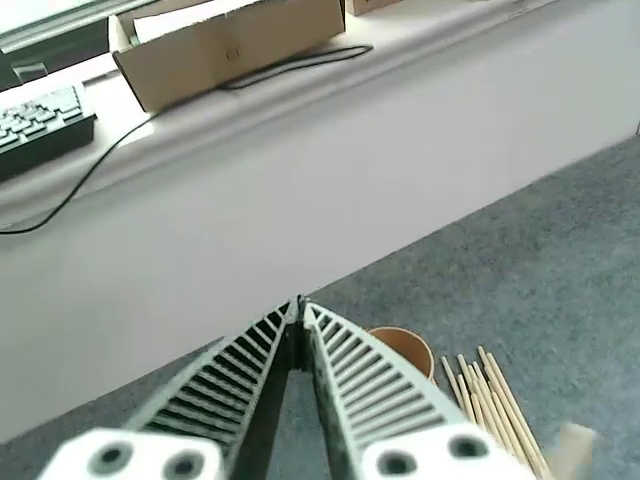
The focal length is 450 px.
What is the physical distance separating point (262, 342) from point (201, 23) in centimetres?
32.9

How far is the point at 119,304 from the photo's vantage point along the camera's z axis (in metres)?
0.468

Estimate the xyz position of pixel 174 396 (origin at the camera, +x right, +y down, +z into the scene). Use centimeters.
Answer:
(-2.9, 3.1, 9.0)

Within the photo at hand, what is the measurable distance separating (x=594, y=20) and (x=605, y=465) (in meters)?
0.468

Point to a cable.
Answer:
(88, 174)

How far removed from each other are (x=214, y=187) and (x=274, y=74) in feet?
0.397

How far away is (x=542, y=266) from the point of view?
51.1 centimetres

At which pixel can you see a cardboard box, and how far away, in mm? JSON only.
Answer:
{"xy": [231, 41], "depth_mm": 379}

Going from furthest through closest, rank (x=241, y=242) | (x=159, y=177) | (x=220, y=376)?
(x=241, y=242) > (x=159, y=177) > (x=220, y=376)

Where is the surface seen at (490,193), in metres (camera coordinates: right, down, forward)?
(0.228, -0.060, 0.601)

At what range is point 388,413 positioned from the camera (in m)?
0.086

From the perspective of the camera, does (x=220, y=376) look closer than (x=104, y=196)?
Yes

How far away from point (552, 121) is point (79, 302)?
58.8 centimetres

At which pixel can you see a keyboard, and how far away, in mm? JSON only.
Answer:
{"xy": [40, 120], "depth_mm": 365}

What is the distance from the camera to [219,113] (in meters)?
0.392

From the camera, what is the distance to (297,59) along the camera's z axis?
0.411 m

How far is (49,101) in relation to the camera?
390mm

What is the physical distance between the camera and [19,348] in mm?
449

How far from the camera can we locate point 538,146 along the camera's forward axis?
590 mm

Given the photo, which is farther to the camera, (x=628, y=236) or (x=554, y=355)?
(x=628, y=236)
